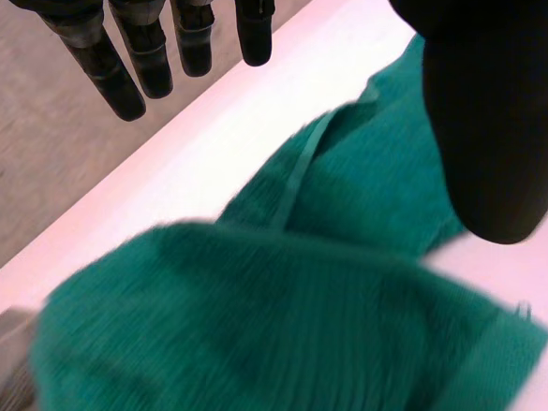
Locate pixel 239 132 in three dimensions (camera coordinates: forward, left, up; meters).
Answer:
(0.481, 0.046, 0.096)

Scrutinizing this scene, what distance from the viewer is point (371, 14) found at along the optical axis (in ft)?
1.738

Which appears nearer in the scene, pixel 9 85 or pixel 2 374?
pixel 2 374

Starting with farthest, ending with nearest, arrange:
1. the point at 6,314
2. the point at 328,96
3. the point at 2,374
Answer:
the point at 328,96, the point at 6,314, the point at 2,374

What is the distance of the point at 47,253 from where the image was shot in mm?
496

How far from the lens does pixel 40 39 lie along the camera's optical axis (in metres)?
0.503

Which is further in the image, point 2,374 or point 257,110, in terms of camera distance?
point 257,110

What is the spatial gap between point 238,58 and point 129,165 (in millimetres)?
304

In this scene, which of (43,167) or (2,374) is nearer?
(2,374)

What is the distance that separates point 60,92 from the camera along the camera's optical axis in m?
0.537

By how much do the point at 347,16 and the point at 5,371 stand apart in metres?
0.603

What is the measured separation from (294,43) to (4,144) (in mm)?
466

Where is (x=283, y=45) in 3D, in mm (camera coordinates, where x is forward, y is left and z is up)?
(631, -16, 276)

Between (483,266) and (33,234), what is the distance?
0.591 m

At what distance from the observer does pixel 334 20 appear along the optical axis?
588mm

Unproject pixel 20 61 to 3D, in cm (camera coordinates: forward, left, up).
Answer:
(49.8, 35.2, 20.0)

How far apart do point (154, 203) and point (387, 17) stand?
1.301ft

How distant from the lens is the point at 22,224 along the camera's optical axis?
53.8 cm

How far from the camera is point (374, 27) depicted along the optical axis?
49.9cm

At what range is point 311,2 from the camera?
0.730 metres

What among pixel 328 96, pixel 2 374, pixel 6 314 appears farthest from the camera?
pixel 328 96

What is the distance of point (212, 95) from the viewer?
62.5 cm

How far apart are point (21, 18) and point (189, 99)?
26.4 centimetres
